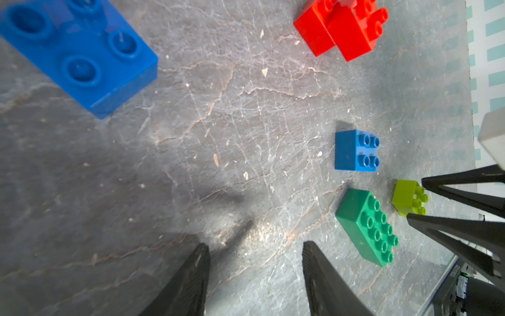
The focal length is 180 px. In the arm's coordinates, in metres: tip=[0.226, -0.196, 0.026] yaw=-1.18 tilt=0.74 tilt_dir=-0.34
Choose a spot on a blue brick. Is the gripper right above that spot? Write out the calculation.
Blue brick: at (356, 144)
Where the gripper would land: (240, 242)
Offset right in the image ≈ 0.096 m
Offset up in the image ≈ 0.061 m
Image right, in the arm's axes = (cos(yaw), sin(yaw)) = (cos(-1.18), sin(-1.18)) = (0.381, -0.925)
Image up, in the arm's axes = (-sin(yaw), cos(yaw)) = (0.925, 0.381)
Move = offset right * image right + offset up * image up = 0.096 * (0.381, -0.925) + 0.061 * (0.925, 0.381) = (0.093, -0.066) m
Target = tip + move = (0.226, -0.196) + (0.093, -0.066) = (0.319, -0.262) m
Distance to move = sqrt(0.093^2 + (-0.066)^2) = 0.114 m
Lined up (within 0.02 m)? 0.114 >= 0.02, so no
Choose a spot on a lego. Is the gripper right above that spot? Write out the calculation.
Lego: at (362, 218)
Where the gripper would land: (240, 242)
Offset right in the image ≈ 0.105 m
Offset up in the image ≈ 0.003 m
Image right, in the arm's axes = (cos(yaw), sin(yaw)) = (cos(-1.18), sin(-1.18)) = (0.381, -0.925)
Image up, in the arm's axes = (-sin(yaw), cos(yaw)) = (0.925, 0.381)
Move = offset right * image right + offset up * image up = 0.105 * (0.381, -0.925) + 0.003 * (0.925, 0.381) = (0.043, -0.096) m
Target = tip + move = (0.226, -0.196) + (0.043, -0.096) = (0.269, -0.292) m
Distance to move = sqrt(0.043^2 + (-0.096)^2) = 0.105 m
Lined up (within 0.02 m)? 0.105 >= 0.02, so no
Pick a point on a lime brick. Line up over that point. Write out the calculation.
Lime brick: at (409, 198)
Where the gripper would land: (240, 242)
Offset right in the image ≈ 0.207 m
Offset up in the image ≈ 0.010 m
Image right, in the arm's axes = (cos(yaw), sin(yaw)) = (cos(-1.18), sin(-1.18)) = (0.381, -0.925)
Image up, in the arm's axes = (-sin(yaw), cos(yaw)) = (0.925, 0.381)
Move = offset right * image right + offset up * image up = 0.207 * (0.381, -0.925) + 0.010 * (0.925, 0.381) = (0.088, -0.188) m
Target = tip + move = (0.226, -0.196) + (0.088, -0.188) = (0.314, -0.384) m
Distance to move = sqrt(0.088^2 + (-0.188)^2) = 0.208 m
Lined up already (within 0.02 m)? 0.208 >= 0.02, so no
